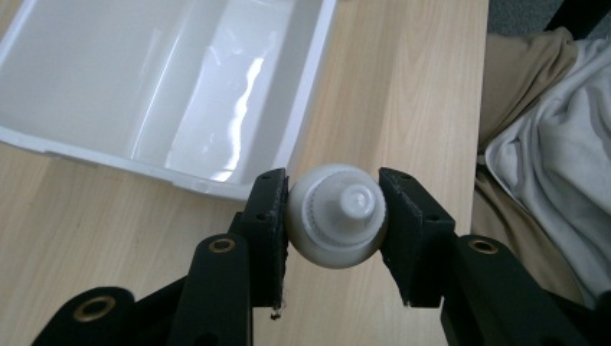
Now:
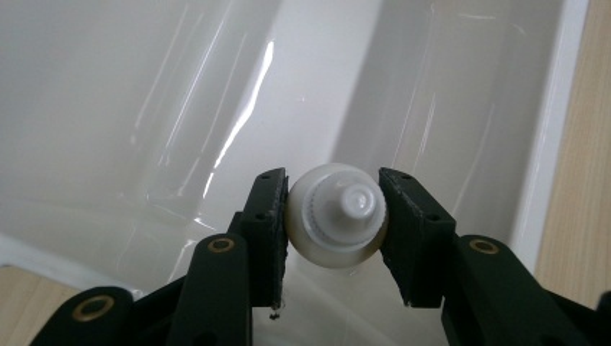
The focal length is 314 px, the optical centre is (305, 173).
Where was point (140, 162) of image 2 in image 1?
[124, 139]
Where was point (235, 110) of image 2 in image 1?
[190, 97]
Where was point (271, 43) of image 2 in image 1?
[213, 48]
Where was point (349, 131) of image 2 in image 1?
[272, 104]
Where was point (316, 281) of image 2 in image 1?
hidden
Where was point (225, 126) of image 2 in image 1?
[183, 108]
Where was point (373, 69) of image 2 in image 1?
[288, 59]
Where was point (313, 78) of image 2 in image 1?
[244, 69]
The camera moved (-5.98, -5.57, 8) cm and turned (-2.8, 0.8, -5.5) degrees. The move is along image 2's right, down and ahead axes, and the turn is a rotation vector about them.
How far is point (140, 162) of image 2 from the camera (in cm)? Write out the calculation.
Match in image 1: (124, 139)
Lens distortion: small
Corrected for the turn = (124, 139) rotated by (2.8, -0.8, 5.5) degrees = (122, 105)
Disparity in y = 105 − 162 = -57 px
Pixels from centre = 105 − 173 = -68 px
Depth = (focal length × move down − pixels from centre × move ahead) / disparity = (314 × (-5.57) − (-68) × 8) / (-57) = (-1748.98 − (-544)) / (-57) = -1204.98 / (-57) = 21.1 cm
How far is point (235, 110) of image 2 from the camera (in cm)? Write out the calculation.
Match in image 1: (190, 97)
Lens distortion: small
Corrected for the turn = (190, 97) rotated by (2.8, -0.8, 5.5) degrees = (192, 69)
Disparity in x = 192 − 235 = -43 px
Pixels from centre = 192 − 305 = -113 px
Depth = (focal length × move right − pixels from centre × move ahead) / disparity = (314 × (-5.98) − (-113) × 8) / (-43) = (-1877.72 − (-904)) / (-43) = -973.72 / (-43) = 22.6 cm
